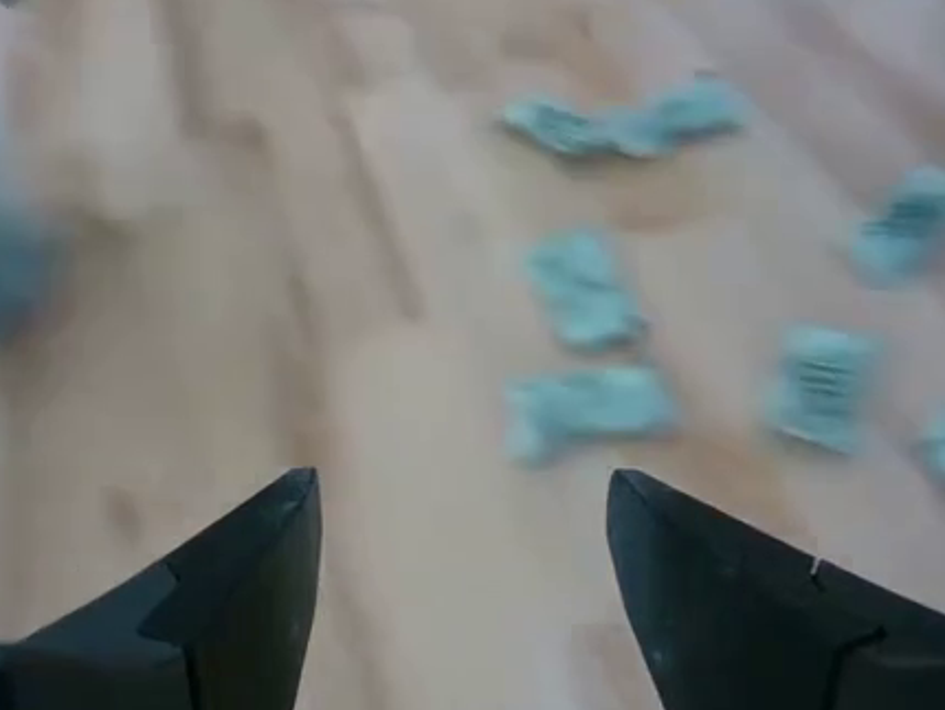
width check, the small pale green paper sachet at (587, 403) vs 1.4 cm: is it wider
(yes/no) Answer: yes
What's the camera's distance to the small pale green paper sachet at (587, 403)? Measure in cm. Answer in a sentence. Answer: The z-distance from the camera to the small pale green paper sachet at (587, 403) is 24.6 cm.
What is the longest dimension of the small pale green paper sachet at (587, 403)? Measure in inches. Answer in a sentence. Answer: End to end, the small pale green paper sachet at (587, 403) spans about 2.2 in.
